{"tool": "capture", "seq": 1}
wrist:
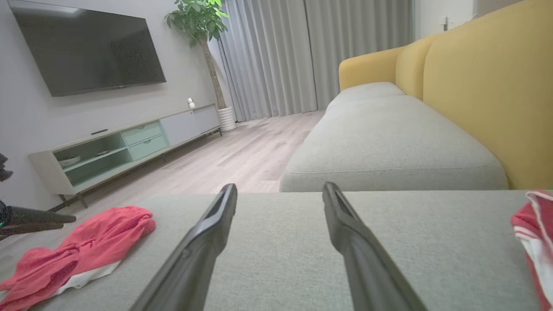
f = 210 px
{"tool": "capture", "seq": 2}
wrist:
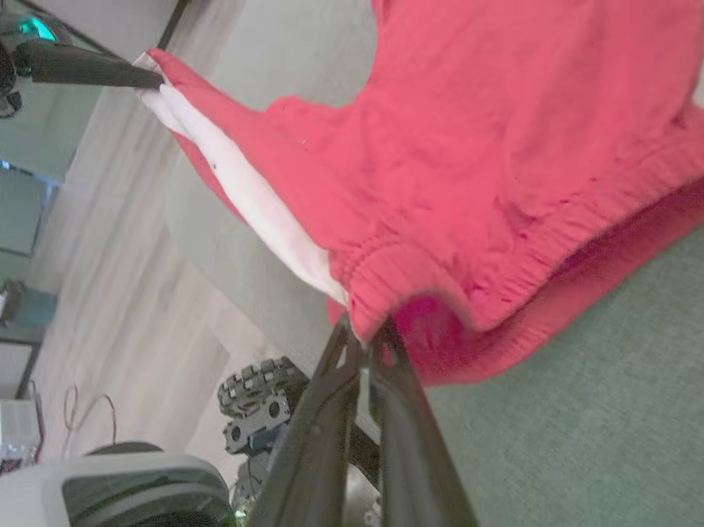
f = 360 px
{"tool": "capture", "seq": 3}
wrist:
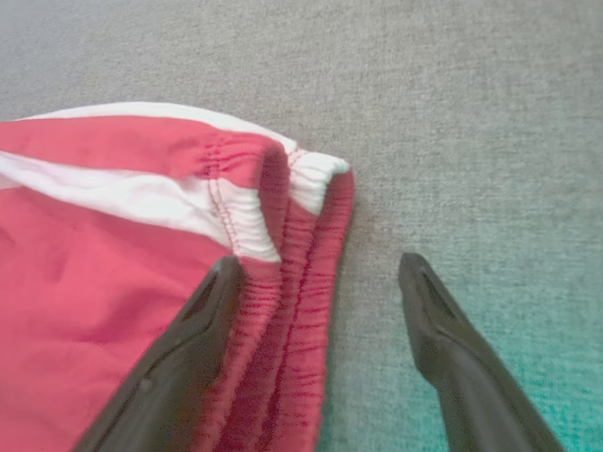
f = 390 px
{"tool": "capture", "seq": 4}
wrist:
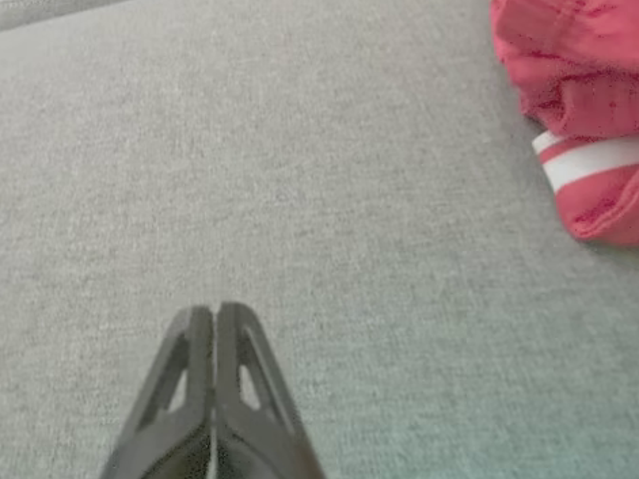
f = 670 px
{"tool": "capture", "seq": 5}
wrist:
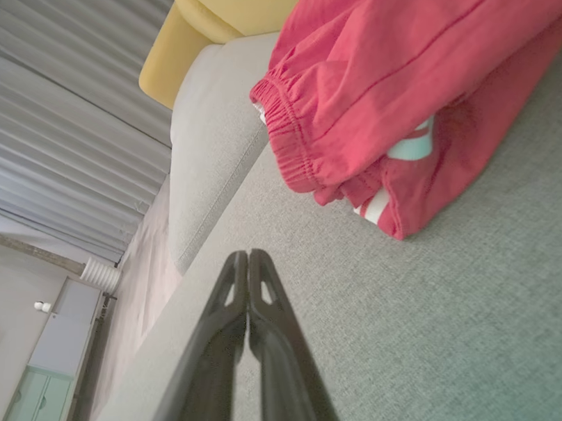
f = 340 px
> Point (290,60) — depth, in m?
0.22
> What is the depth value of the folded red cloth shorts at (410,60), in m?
0.15
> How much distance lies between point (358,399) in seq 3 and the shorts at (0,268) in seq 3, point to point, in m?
0.14
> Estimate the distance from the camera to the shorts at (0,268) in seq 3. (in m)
0.15
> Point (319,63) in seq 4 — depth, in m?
0.27
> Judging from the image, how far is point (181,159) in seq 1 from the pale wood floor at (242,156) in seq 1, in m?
0.88
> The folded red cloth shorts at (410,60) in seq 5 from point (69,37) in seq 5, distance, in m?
3.93
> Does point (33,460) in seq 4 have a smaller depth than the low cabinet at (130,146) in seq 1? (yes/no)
Yes
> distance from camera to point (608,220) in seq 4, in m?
0.18
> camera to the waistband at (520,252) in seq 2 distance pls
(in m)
0.16
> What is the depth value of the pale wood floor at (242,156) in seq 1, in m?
2.09
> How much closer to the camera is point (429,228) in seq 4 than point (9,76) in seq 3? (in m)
0.05
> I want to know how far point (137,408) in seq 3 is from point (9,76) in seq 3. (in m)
0.27
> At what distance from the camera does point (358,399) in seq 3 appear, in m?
0.10
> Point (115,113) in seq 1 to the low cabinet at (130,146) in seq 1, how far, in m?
0.51
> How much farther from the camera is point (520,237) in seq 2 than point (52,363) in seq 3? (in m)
0.04
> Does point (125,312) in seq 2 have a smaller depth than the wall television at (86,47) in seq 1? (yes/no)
Yes
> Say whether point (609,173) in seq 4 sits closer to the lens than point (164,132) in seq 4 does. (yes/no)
Yes
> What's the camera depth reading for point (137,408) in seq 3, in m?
0.07
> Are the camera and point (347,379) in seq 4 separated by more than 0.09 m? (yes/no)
Yes
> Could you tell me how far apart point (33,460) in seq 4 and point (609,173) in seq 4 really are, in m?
0.16
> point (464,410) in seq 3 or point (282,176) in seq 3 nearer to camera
point (464,410) in seq 3
